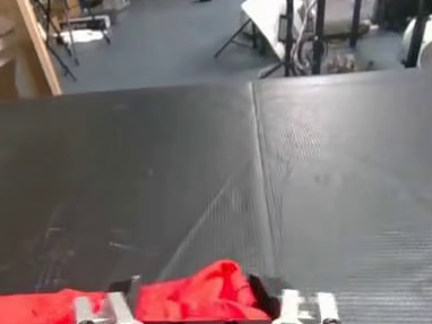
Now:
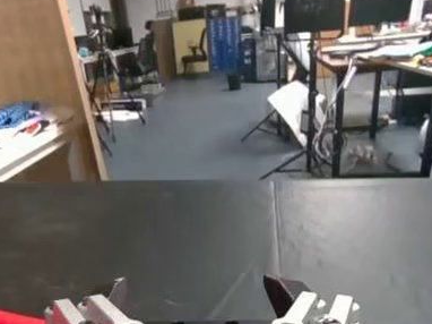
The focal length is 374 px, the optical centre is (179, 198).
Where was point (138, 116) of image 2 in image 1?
[102, 35]
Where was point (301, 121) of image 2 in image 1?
[279, 28]
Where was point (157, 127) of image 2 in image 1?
[123, 45]
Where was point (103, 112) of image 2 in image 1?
[62, 33]
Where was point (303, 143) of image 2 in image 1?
[281, 54]
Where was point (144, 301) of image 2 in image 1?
[85, 244]
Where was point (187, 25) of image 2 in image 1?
out of view
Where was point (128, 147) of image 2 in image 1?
[93, 70]
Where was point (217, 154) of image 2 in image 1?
[189, 72]
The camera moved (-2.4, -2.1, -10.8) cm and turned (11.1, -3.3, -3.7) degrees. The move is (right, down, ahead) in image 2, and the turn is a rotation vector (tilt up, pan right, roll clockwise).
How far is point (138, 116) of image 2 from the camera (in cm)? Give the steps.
Same point in image 1: (102, 35)
Lens distortion: small
Without the rotation = (102, 35) rotated by (-11.1, 3.3, 3.7) degrees = (136, 113)
Disparity in y = 113 − 116 = -3 px, too small to triangulate
Depth by eye ≈ 471.0 cm
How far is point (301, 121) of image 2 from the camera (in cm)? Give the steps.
Same point in image 1: (279, 28)
Lens distortion: small
Without the rotation = (279, 28) rotated by (-11.1, 3.3, 3.7) degrees = (303, 114)
Disparity in y = 114 − 121 = -7 px, too small to triangulate
Depth by eye ≈ 311.6 cm
